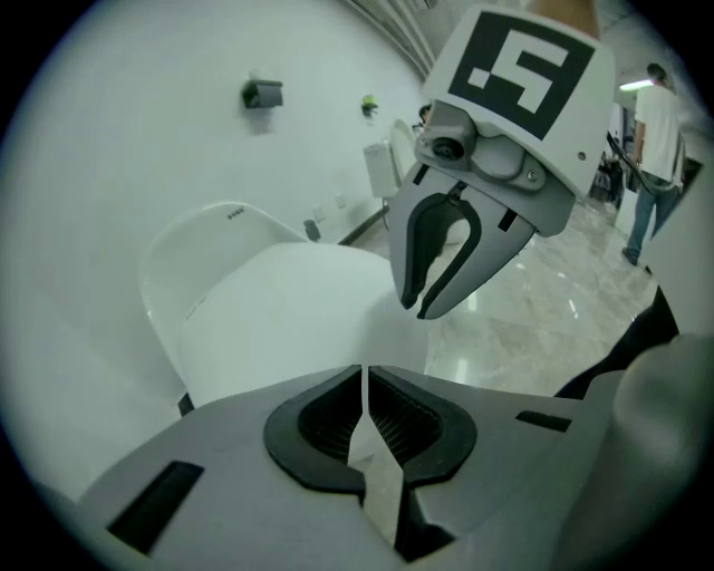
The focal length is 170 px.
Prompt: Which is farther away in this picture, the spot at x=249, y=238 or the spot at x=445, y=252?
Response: the spot at x=445, y=252

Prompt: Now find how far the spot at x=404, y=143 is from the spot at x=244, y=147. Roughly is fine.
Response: 0.96 metres

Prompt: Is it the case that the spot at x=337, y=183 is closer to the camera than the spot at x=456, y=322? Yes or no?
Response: no

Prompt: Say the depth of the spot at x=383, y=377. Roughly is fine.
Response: 0.09 metres

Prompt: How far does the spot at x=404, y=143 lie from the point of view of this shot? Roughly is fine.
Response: 0.93 metres

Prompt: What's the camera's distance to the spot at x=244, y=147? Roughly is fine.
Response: 0.54 metres

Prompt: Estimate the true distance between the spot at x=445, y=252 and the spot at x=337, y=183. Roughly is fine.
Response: 0.88 metres

